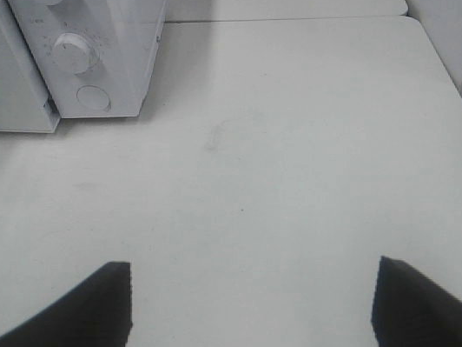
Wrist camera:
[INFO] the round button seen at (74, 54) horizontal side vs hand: left
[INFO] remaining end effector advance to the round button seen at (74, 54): 0.355 meters
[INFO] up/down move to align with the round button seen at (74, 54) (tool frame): up: 0.032 meters
